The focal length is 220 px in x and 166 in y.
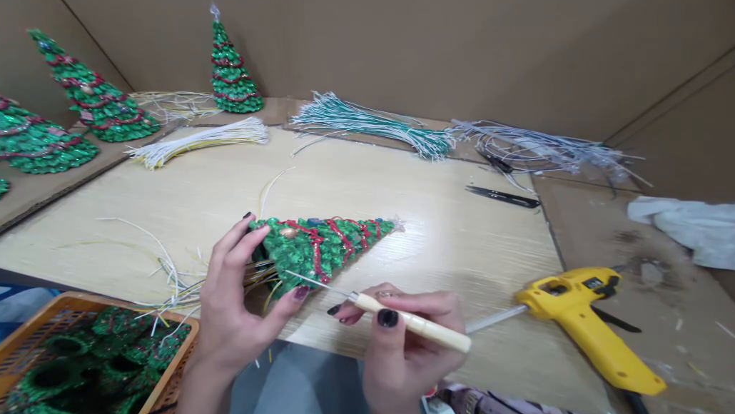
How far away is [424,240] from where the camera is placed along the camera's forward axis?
299 millimetres

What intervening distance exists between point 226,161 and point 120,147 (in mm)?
184

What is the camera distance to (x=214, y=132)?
37.7 cm

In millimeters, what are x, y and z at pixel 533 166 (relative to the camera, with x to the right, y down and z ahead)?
(298, -96, 467)

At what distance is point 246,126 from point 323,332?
452mm

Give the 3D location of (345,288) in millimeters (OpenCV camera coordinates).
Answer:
(-25, 117, 234)

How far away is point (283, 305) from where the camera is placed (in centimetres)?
15.0

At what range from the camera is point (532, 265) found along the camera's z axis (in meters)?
0.30

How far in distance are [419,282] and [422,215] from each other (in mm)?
125

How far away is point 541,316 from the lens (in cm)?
23.8

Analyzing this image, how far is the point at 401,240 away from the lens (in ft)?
0.97

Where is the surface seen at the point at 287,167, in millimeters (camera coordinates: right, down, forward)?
(-137, -88, 366)

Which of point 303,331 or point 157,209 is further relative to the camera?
point 157,209

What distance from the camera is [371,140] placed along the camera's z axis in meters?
0.45

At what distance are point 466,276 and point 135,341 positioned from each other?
3.295ft

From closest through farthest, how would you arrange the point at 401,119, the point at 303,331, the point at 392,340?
the point at 392,340, the point at 303,331, the point at 401,119

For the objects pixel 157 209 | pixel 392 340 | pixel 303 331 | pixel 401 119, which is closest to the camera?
pixel 392 340

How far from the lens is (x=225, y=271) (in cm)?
14.1

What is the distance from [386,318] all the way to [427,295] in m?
0.03

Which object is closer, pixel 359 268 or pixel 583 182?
pixel 359 268

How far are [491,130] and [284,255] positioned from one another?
0.55 meters

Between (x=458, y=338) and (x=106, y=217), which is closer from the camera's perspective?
(x=458, y=338)

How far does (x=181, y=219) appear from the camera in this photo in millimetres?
259
